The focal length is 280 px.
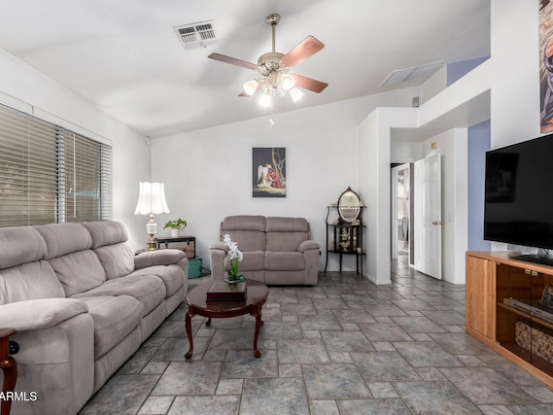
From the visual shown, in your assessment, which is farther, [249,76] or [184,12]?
[249,76]

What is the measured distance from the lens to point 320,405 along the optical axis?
5.43 feet

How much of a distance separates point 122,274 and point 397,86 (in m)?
5.06

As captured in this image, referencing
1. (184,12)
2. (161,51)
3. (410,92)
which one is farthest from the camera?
(410,92)

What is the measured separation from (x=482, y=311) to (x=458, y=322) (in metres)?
0.54

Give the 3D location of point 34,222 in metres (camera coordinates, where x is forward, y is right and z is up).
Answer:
(2.64, -2.23, -0.13)

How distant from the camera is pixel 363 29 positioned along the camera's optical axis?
2940 mm

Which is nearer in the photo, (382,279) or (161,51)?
(161,51)

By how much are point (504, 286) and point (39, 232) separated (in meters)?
3.78

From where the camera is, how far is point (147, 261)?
338cm

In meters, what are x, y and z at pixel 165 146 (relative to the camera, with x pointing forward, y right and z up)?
(5.24, -2.04, 1.13)

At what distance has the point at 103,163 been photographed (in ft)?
12.4

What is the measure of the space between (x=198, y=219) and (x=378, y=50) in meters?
3.86

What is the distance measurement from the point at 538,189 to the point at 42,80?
427 cm

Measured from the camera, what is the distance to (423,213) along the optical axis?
4896 millimetres

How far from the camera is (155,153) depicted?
523 centimetres

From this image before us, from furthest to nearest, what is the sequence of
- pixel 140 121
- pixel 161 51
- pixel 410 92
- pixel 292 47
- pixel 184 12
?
pixel 410 92 → pixel 140 121 → pixel 292 47 → pixel 161 51 → pixel 184 12

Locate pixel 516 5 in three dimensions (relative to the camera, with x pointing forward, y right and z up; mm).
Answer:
(2459, 2096, 1766)

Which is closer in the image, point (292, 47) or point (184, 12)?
point (184, 12)

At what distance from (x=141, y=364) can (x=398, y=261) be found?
5.43 metres

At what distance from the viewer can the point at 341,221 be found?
496 cm

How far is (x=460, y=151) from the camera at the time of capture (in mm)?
4226

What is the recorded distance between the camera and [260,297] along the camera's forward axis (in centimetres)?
237
